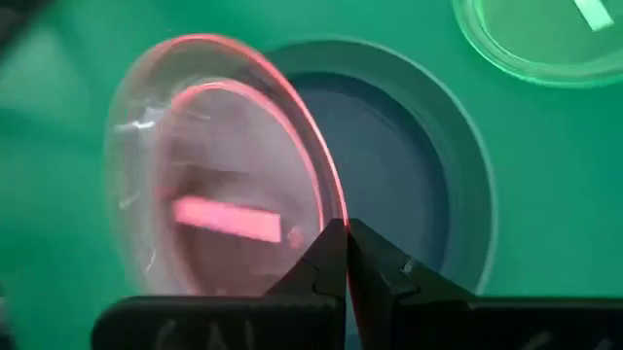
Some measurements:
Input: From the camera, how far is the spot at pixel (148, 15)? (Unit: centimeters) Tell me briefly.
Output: About 34.8 cm.
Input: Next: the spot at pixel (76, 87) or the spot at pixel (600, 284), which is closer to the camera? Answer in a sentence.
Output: The spot at pixel (600, 284) is the nearer one.
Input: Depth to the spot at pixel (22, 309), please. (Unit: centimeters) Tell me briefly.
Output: Estimated at 36.5 cm.
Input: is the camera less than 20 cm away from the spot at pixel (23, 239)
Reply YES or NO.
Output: NO
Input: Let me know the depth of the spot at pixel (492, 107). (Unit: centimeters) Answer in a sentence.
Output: I'd say 23.2 cm.
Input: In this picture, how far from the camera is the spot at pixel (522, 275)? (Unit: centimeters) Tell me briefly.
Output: 21.6 cm from the camera.
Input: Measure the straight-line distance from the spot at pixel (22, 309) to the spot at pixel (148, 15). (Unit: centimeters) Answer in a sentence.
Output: The distance is about 36.9 cm.
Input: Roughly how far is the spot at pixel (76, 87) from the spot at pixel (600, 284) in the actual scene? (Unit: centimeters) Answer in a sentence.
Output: The distance is about 52.8 cm.
